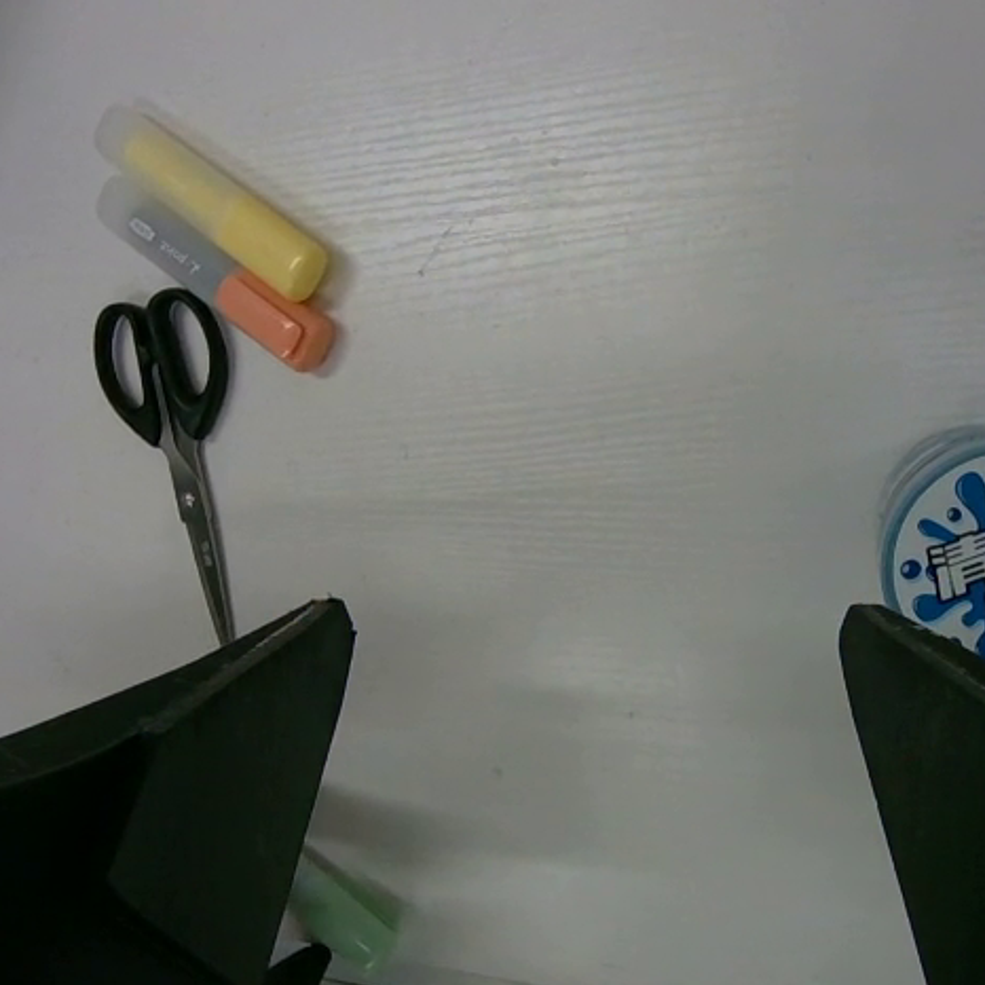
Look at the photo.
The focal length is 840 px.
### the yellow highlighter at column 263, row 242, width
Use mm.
24 millimetres

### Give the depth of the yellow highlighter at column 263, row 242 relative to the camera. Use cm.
31.0 centimetres

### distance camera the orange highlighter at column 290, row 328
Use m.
0.312 metres

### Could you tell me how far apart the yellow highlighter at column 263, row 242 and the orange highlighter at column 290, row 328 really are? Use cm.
3.4 centimetres

